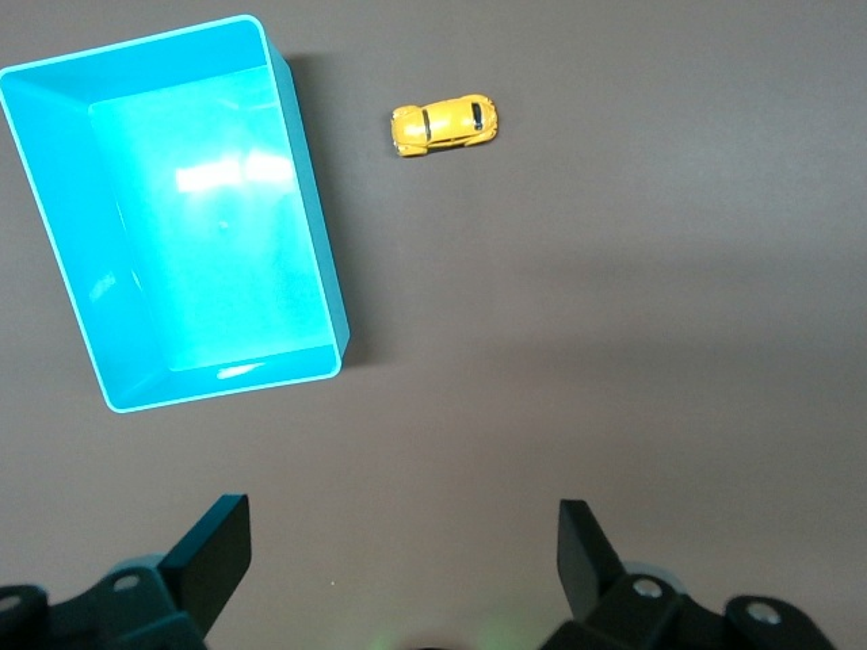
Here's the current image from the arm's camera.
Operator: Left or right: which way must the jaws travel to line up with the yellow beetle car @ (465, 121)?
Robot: Right.
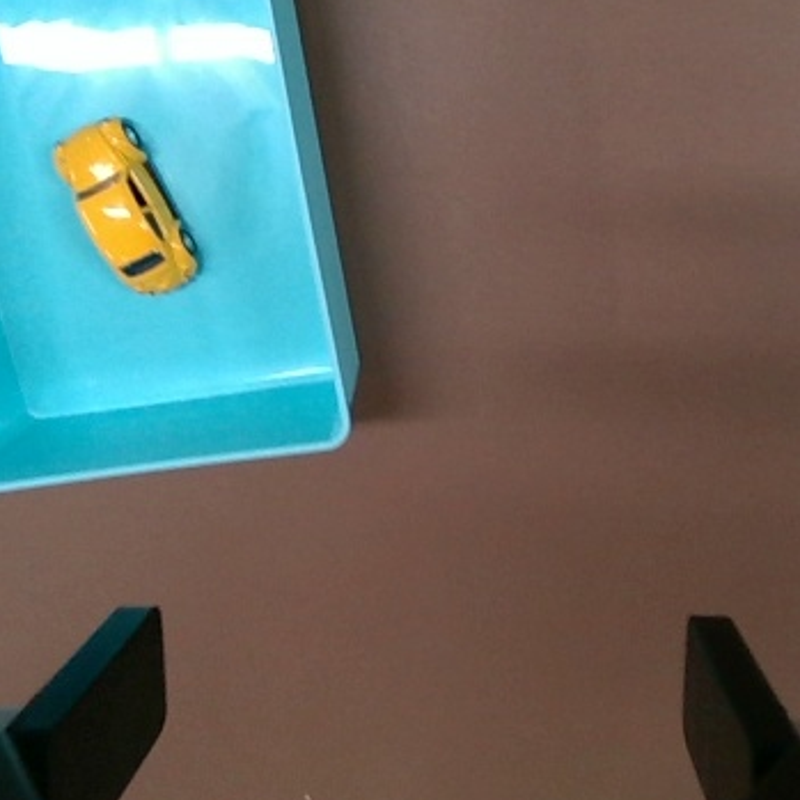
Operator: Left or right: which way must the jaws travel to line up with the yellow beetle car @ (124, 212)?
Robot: Left.
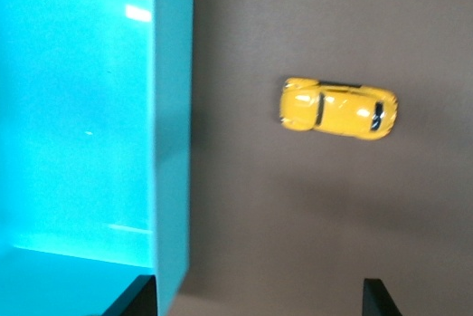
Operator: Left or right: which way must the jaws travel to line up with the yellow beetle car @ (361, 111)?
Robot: Right.
